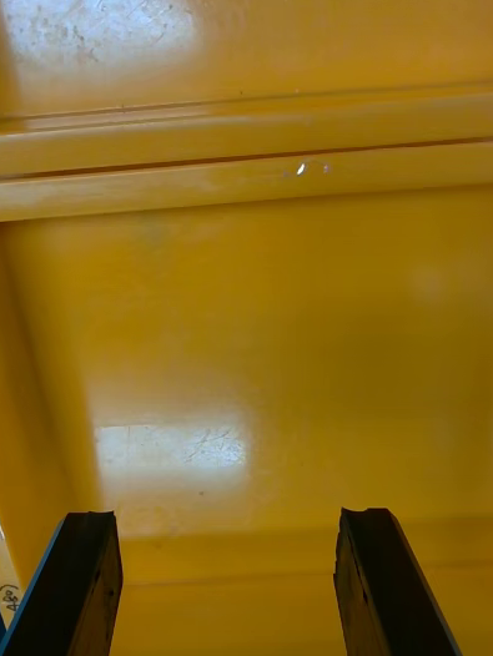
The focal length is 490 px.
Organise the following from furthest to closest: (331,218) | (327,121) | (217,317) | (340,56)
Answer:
(217,317) → (331,218) → (340,56) → (327,121)

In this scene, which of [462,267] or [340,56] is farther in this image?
[462,267]

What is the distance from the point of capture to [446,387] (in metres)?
0.291

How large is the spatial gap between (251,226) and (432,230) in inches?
3.67

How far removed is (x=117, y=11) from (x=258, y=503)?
28.6cm

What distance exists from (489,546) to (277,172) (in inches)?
12.05

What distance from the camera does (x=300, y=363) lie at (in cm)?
28.1

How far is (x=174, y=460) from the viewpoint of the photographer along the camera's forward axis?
1.008 feet

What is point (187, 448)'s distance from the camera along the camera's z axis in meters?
0.303

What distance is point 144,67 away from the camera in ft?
0.707

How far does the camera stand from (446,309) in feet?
0.888

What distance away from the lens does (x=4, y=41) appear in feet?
0.685

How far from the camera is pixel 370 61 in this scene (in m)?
0.218

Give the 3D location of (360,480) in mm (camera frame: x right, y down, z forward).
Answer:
(71, 96, 317)

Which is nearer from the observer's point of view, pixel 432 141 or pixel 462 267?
pixel 432 141

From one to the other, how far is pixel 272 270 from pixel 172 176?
9.5cm

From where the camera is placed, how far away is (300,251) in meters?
0.254

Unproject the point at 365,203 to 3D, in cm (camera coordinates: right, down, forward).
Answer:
(6.0, -6.3, 24.5)

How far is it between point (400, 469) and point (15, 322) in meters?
0.245

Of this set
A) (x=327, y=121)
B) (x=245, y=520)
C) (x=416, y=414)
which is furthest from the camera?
(x=245, y=520)

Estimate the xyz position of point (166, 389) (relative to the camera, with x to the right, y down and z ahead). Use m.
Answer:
(-0.046, 0.035, 0.286)

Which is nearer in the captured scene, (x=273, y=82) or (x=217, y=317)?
(x=273, y=82)

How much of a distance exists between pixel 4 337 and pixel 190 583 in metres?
0.217
